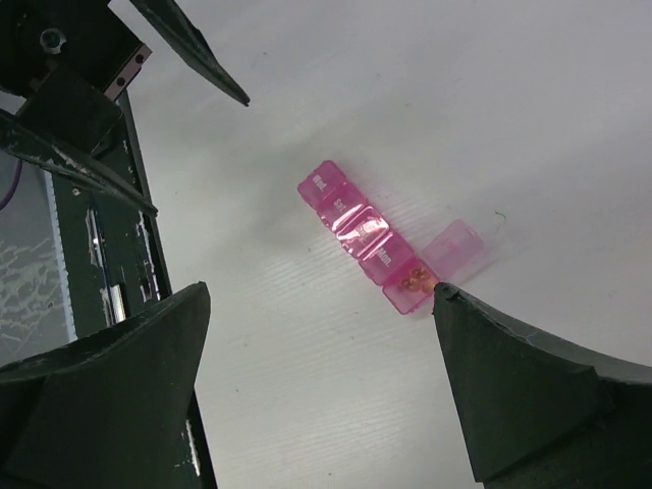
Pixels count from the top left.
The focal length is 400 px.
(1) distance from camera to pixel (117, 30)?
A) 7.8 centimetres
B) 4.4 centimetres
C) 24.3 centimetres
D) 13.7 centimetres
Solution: C
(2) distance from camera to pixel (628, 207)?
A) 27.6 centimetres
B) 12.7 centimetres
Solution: A
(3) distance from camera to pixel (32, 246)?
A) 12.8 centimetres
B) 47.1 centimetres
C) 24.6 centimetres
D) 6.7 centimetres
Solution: B
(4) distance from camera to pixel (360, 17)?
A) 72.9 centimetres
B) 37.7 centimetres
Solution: B
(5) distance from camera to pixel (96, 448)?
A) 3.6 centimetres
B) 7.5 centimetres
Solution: B
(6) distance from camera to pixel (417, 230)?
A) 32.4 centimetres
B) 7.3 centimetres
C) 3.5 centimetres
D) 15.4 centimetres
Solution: A
